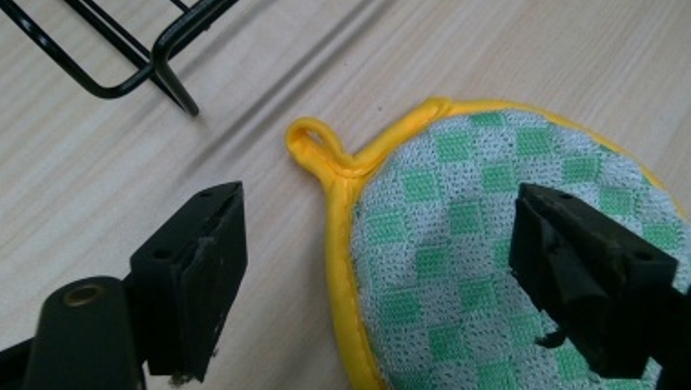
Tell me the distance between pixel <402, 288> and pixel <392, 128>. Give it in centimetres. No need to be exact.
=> roughly 6 centimetres
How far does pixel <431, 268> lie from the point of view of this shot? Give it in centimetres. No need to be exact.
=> roughly 11 centimetres
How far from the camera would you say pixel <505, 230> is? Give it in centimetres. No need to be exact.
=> roughly 12 centimetres
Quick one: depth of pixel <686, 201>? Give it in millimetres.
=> roughly 154 millimetres
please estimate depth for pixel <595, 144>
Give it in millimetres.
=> roughly 121 millimetres
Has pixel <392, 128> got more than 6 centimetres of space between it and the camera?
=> yes
